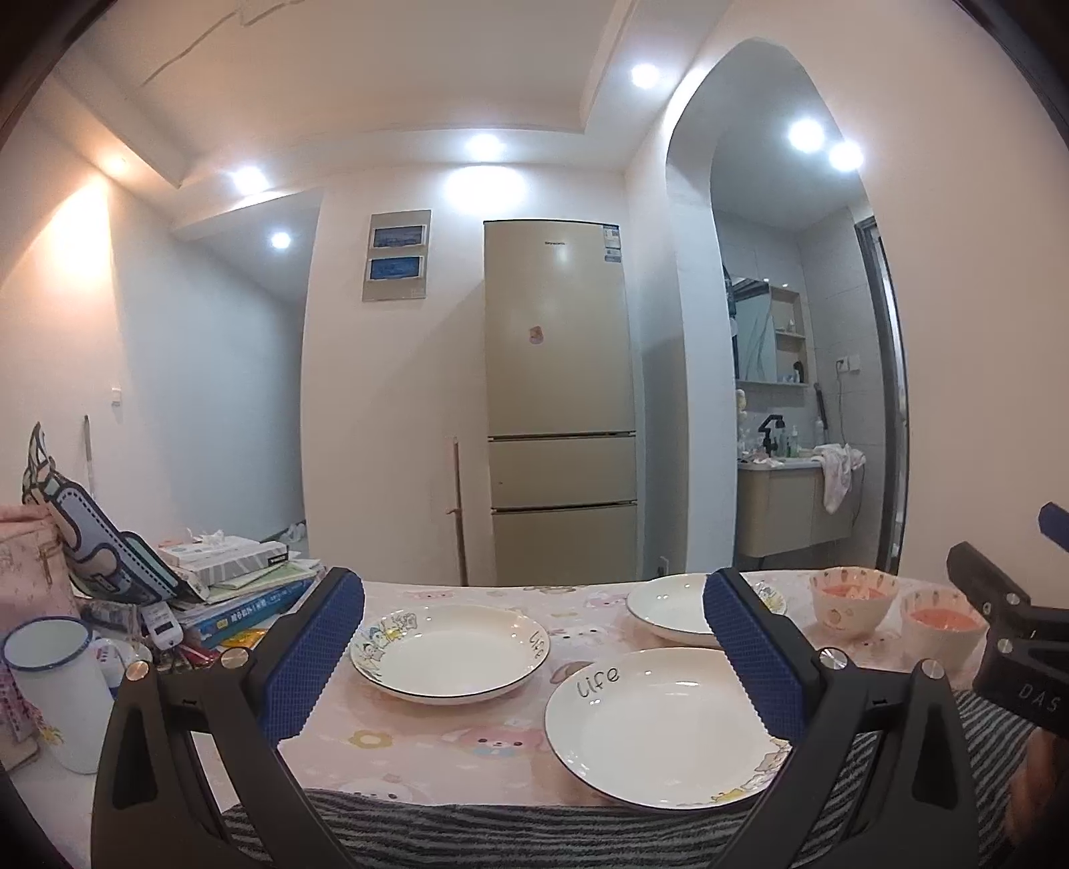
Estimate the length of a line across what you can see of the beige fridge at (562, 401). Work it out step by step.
Actual size ≈ 51.9 cm
Edges: (489, 404), (634, 399)
Size in the image = sqrt((634 - 489)^2 + (404 - 399)^2) = 145 px
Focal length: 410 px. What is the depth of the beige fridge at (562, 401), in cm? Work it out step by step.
Depth = focal length * actual size / size in the image = 410 * 51.9 / 145 = 146.8 cm
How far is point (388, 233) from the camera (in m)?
1.81
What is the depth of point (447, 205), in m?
1.85
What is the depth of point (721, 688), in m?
0.29
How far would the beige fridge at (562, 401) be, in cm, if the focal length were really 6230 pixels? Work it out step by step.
Depth = focal length * actual size / size in the image = 6230 * 51.9 / 145 = 2229.9 cm
